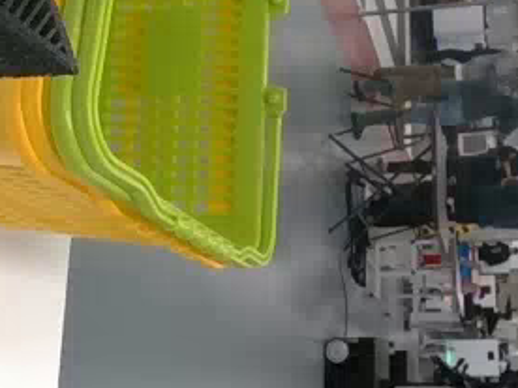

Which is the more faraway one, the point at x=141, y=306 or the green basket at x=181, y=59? point at x=141, y=306
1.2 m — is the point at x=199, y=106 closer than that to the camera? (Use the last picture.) Yes.
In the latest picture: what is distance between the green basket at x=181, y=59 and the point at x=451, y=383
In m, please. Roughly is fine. 4.3
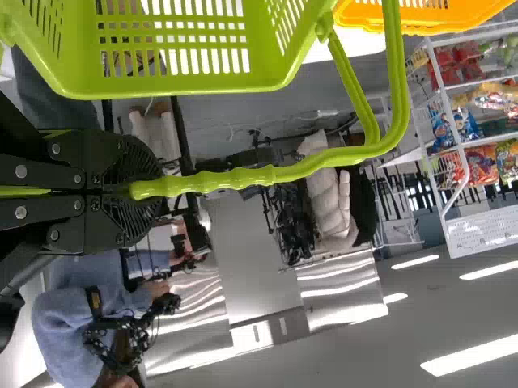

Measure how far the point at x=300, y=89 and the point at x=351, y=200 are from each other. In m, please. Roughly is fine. 1.4
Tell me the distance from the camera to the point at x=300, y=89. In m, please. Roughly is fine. 2.7
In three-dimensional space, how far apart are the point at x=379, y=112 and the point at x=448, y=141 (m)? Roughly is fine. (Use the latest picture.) 2.2
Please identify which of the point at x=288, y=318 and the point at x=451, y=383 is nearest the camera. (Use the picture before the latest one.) point at x=288, y=318
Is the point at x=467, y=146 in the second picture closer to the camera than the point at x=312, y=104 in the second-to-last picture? Yes.
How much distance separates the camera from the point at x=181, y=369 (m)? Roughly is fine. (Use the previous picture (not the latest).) 2.6
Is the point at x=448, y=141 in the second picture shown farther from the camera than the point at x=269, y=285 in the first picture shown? No.
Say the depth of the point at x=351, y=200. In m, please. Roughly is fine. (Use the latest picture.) 3.5
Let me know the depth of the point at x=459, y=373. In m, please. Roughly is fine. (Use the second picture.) 2.8
